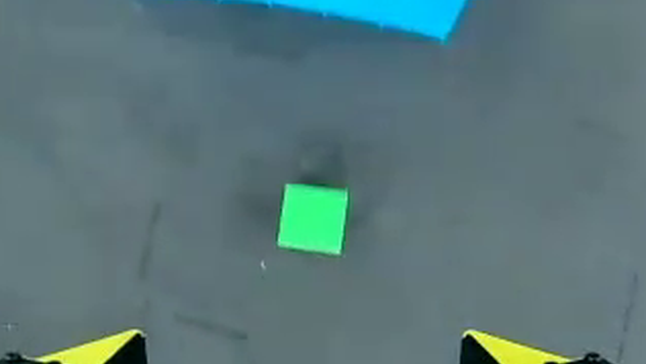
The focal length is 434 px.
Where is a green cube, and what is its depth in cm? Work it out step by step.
Pixel: (315, 219)
Edges: (308, 253), (317, 186)
Span in pixels = sqrt((317 - 308)**2 + (253 - 186)**2) = 68 px
True span ~ 3.1 cm
Depth = focal length * true span / span in pixels = 434 * 3.1 / 68 = 19.8 cm
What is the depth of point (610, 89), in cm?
23.1
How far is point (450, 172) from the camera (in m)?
0.23
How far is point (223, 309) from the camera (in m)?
0.22
